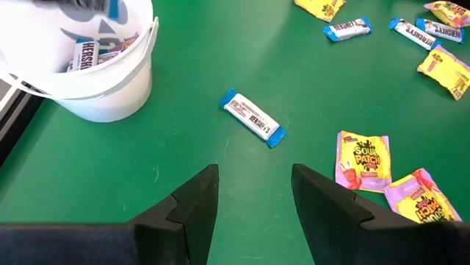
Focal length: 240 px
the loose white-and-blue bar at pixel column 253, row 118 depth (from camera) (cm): 31.3
